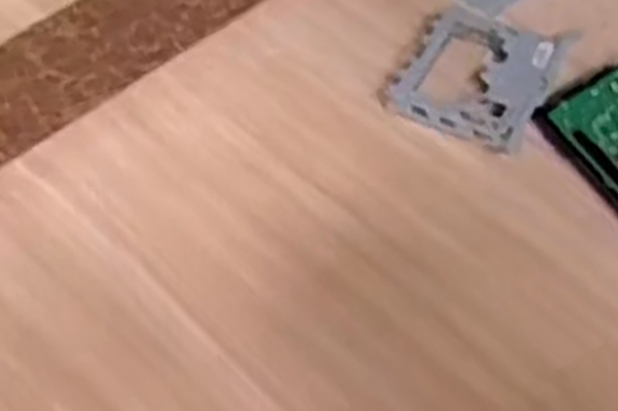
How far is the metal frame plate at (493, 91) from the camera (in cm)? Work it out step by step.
Endpoints: (382, 100), (577, 35)
Real size ≈ 20.2 cm
Size in the image = √((577 − 382)² + (100 − 35)²) = 206 px
Focal length ≈ 1090 px
Distance = focal length × real size / size in the image = 1090 × 20.2 / 206 = 106.9 cm
